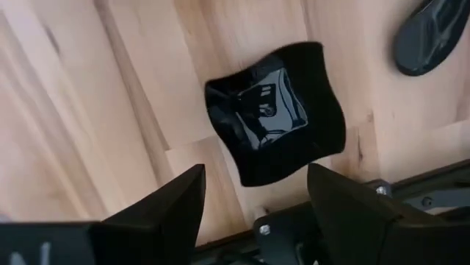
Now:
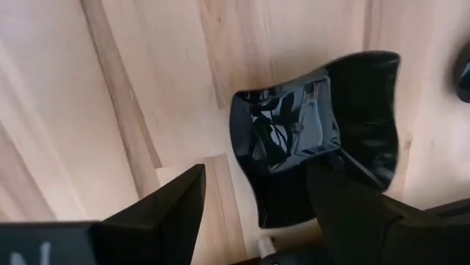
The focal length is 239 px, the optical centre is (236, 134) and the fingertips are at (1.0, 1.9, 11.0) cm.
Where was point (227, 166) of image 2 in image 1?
[218, 145]
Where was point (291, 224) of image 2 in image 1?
[275, 180]
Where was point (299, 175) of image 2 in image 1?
[278, 146]
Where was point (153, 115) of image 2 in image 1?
[160, 109]
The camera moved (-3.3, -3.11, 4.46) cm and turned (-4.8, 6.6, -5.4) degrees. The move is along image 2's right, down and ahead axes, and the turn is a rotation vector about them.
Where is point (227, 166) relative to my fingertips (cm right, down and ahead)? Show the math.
In image 1: (218, 145)
Lens distortion: small
With the camera's turn undone = (218, 145) rotated by (4.8, -6.6, 5.4) degrees = (190, 122)
Disparity in y = 122 - 166 = -44 px
Pixels from centre = 122 - 134 = -12 px
Depth = (focal length * move down - pixels from centre * move ahead) / disparity = (239 * (-3.11) - (-12) * 4.46) / (-44) = (-743.29 - (-53.52)) / (-44) = -689.77 / (-44) = 15.7 cm
Right of the camera = (x - centre x) * depth / focal length = (227 - 236) * 15.7 / 239 = -0.6 cm
Down from the camera = (y - centre y) * depth / focal length = (166 - 134) * 15.7 / 239 = 2.1 cm
Offset = (right, down, depth) - fingertips = (-0.6, 2.1, 15.7) - (1.0, 1.9, 11.0) = (-1.6, 0.2, 4.7) cm
Would closing now pinch that exact spot? no
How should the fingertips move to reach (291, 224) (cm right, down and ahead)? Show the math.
In image 1: (275, 180)
Lens distortion: small
With the camera's turn undone = (275, 180) rotated by (4.8, -6.6, 5.4) degrees = (243, 161)
Disparity in y = 161 - 224 = -63 px
Pixels from centre = 161 - 134 = 27 px
Depth = (focal length * move down - pixels from centre * move ahead) / disparity = (239 * (-3.11) - 27 * 4.46) / (-63) = (-743.29 - 120.42) / (-63) = -863.71 / (-63) = 13.7 cm
Right of the camera = (x - centre x) * depth / focal length = (291 - 236) * 13.7 / 239 = 3.2 cm
Down from the camera = (y - centre y) * depth / focal length = (224 - 134) * 13.7 / 239 = 5.2 cm
Offset = (right, down, depth) - fingertips = (3.2, 5.2, 13.7) - (1.0, 1.9, 11.0) = (2.2, 3.3, 2.7) cm
Would closing now pinch that exact spot? no
